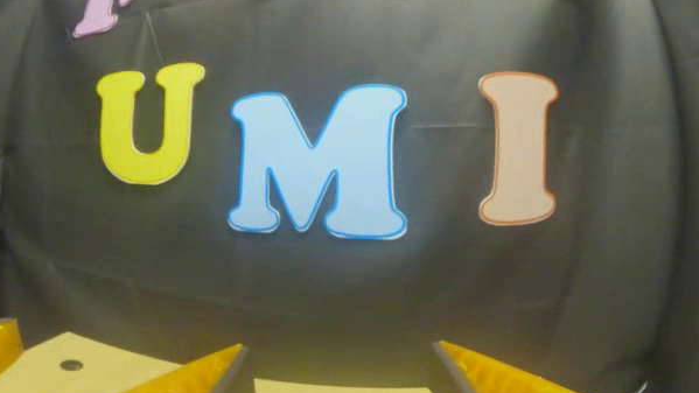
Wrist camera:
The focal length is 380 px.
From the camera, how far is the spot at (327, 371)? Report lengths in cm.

about 61.3cm

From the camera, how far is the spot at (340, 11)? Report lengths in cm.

about 62.6cm

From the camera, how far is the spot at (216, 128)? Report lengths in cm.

about 66.1cm

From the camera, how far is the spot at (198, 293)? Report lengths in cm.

about 65.7cm

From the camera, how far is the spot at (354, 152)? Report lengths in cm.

about 58.8cm

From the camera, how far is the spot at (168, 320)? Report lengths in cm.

about 67.2cm

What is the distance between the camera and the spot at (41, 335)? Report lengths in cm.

about 71.8cm

